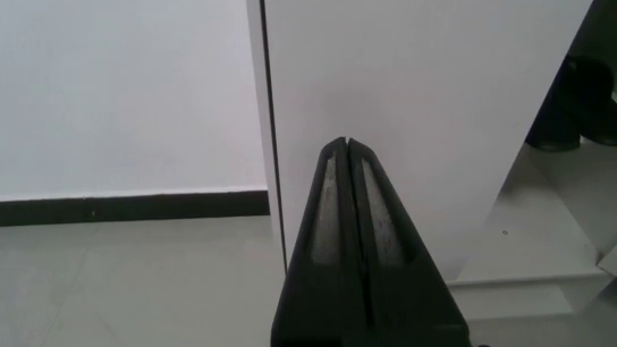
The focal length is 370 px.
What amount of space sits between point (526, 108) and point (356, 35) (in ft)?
0.51

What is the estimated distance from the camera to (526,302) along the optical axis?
57.9 centimetres

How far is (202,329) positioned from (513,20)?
549mm

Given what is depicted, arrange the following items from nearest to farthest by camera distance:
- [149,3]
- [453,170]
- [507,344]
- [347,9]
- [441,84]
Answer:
[347,9]
[441,84]
[453,170]
[149,3]
[507,344]

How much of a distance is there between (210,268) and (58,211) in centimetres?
29.8

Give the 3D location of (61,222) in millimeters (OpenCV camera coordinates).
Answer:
(-449, 90, 691)

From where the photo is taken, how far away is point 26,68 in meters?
0.50

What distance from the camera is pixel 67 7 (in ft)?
1.48

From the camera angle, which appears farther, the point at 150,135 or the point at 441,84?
the point at 150,135

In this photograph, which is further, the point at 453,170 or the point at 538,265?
the point at 538,265

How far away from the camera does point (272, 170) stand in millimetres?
304

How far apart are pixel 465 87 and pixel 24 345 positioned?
677 mm

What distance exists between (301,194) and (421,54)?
15.1 centimetres

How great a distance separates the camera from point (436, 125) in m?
0.29

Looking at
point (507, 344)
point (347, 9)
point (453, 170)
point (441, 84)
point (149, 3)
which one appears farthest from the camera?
point (507, 344)

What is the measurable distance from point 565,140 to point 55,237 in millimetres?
794

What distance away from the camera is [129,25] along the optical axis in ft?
1.53

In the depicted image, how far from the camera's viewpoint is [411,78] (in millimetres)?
260

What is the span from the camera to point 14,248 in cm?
66.7

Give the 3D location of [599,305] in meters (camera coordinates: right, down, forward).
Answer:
(0.474, 0.215, 0.598)

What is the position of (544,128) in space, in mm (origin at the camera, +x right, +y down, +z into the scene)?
(249, -47, 386)

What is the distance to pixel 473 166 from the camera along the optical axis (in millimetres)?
328
